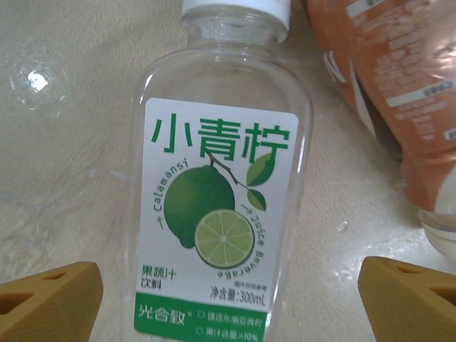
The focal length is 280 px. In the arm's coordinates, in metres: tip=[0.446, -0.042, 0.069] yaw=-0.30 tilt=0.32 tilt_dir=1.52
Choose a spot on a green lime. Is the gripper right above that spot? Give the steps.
Green lime: pixel (224, 234)
Going straight down, the gripper lands at: (229, 258)
Gap right in the image ≈ -0.002 m
Gap up in the image ≈ 0.009 m
Image right, in the arm's axes = (cos(yaw), sin(yaw)) = (cos(-0.30), sin(-0.30)) = (0.955, -0.296)
Image up, in the arm's axes = (-sin(yaw), cos(yaw)) = (0.296, 0.955)
Move = gap right × image right + gap up × image up = -0.002 × (0.955, -0.296) + 0.009 × (0.296, 0.955) = (0.001, 0.009) m
Target = tip + move = (0.446, -0.042) + (0.001, 0.009) = (0.447, -0.033) m
Distance to move = √(0.001² + 0.009²) = 0.009 m
Lined up (within 0.02 m)? 0.009 < 0.02, so yes
